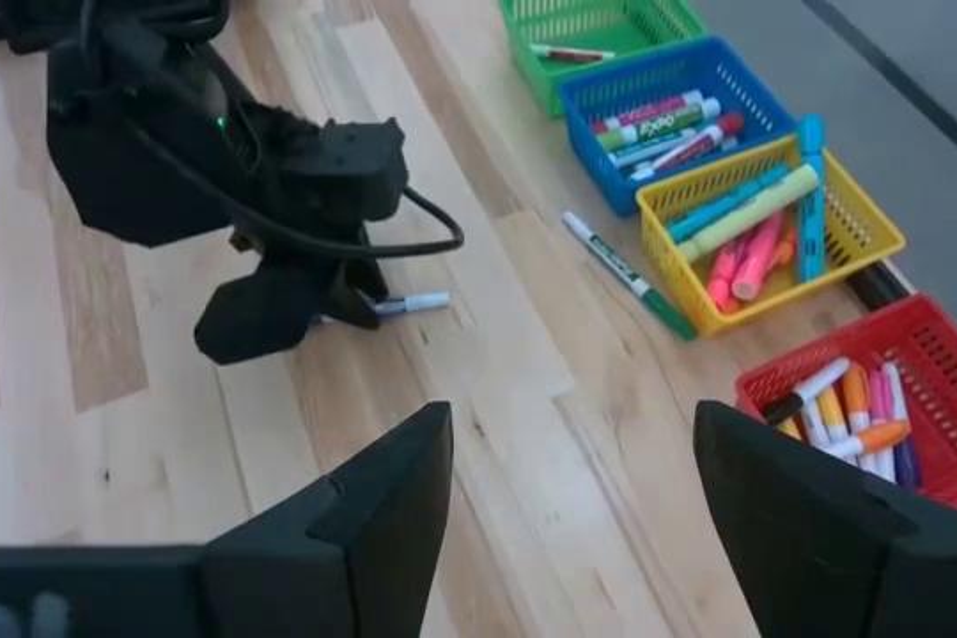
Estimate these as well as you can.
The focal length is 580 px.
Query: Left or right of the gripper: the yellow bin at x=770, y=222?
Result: Should be right.
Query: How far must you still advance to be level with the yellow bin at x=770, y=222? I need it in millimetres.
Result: Looks like 325 millimetres.
